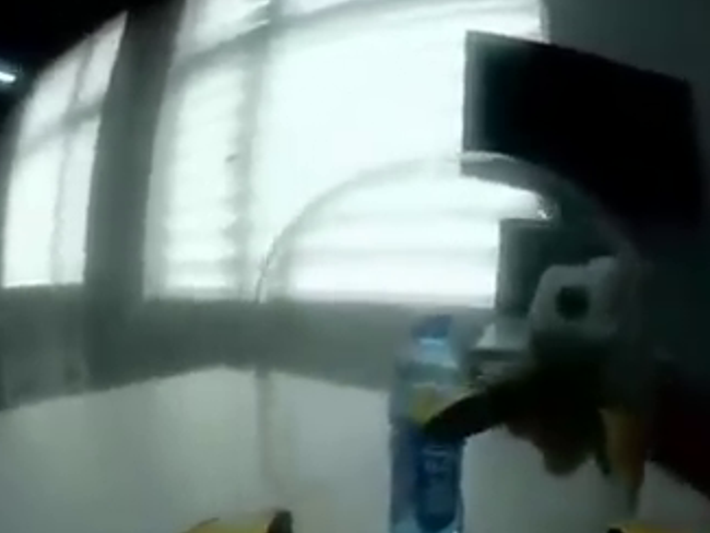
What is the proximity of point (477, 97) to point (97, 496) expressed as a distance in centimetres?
95.8

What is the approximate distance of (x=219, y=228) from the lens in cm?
187.6

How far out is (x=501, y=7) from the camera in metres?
1.39

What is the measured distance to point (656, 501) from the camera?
374mm

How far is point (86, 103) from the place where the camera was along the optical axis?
2.57 metres

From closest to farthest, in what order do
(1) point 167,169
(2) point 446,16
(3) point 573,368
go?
(3) point 573,368
(2) point 446,16
(1) point 167,169

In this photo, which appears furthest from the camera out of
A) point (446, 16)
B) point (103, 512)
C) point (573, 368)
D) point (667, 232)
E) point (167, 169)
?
point (167, 169)

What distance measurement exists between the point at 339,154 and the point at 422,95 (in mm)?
360

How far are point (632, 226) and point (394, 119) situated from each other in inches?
35.64

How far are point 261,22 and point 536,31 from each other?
1.23m

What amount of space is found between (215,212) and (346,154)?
642 mm

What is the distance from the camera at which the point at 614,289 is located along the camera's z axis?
0.955ft

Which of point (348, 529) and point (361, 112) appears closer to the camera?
point (348, 529)

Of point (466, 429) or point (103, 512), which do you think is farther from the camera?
point (103, 512)

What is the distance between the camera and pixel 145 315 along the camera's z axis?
205.3 cm

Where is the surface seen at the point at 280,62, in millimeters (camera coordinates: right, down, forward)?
(-344, -863, 1813)

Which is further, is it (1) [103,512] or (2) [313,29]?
(2) [313,29]

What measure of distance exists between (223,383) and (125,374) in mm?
1392

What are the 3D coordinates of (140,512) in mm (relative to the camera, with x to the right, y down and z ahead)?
(-235, 239, 391)

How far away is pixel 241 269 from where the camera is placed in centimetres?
180.6

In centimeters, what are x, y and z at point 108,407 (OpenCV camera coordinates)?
(-48.7, 24.6, 76.6)

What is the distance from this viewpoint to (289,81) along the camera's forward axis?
5.842ft

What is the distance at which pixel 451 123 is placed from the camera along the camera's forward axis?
1450 millimetres
